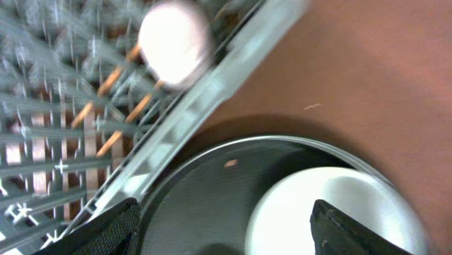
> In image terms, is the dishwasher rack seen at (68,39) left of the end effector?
Yes
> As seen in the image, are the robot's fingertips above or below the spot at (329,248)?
Above
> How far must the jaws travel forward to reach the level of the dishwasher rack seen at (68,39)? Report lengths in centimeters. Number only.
24.9
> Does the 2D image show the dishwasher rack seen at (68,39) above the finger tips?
Yes
